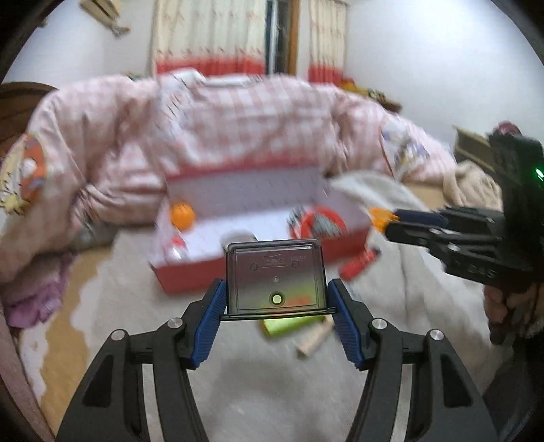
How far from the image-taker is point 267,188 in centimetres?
36.4

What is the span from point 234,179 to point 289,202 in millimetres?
118

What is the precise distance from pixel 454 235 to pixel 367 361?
0.120m

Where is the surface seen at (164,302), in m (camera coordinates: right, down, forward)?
(-0.129, 0.085, 0.205)

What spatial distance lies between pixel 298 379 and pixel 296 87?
18.64 inches

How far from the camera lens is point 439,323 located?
6.83 inches

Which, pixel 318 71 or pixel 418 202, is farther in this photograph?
pixel 318 71

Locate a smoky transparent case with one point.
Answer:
(275, 279)

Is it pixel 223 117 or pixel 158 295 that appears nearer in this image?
pixel 158 295

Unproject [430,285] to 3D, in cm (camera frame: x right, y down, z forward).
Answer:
(21.3, 7.9, 22.4)

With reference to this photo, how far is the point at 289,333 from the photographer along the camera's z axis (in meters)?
0.186

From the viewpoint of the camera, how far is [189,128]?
305 mm

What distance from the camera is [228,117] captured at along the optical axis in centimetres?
31.8

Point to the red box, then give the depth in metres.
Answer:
(190,271), 0.204 metres

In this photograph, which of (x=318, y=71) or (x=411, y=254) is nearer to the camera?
(x=411, y=254)

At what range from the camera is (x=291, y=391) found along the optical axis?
136 mm

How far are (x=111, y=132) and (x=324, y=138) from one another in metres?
0.448

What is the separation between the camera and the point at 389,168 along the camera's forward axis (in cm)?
50.1

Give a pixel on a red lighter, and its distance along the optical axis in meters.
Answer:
[359, 261], 0.256 meters

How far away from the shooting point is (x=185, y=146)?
29.9cm
